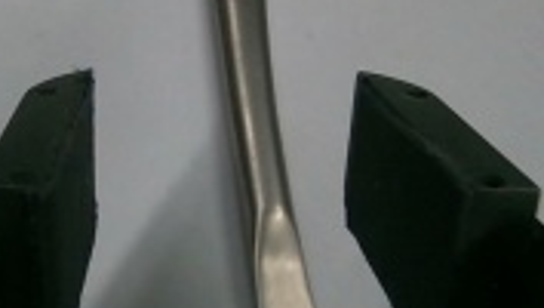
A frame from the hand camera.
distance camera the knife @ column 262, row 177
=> About 5.7 in
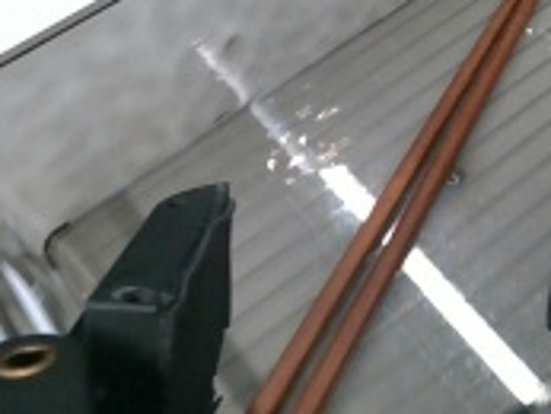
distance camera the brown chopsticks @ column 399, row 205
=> About 9.2 in
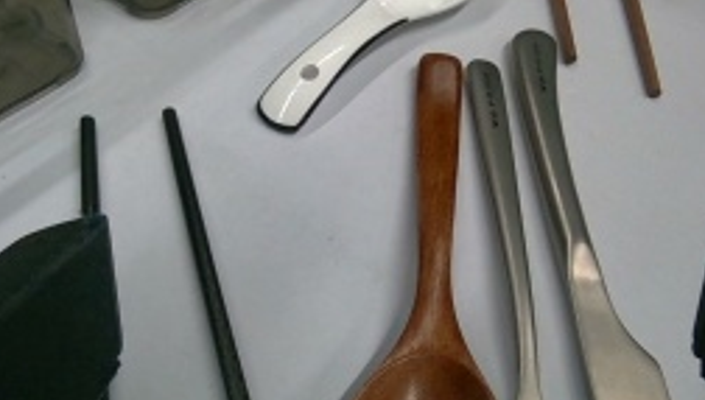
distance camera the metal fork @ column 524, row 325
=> About 6.3 in
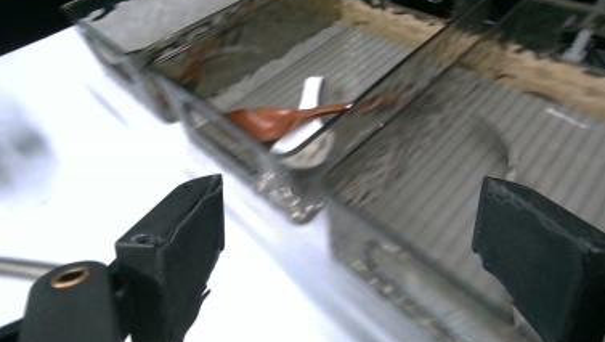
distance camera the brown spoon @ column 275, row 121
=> About 11.3 in
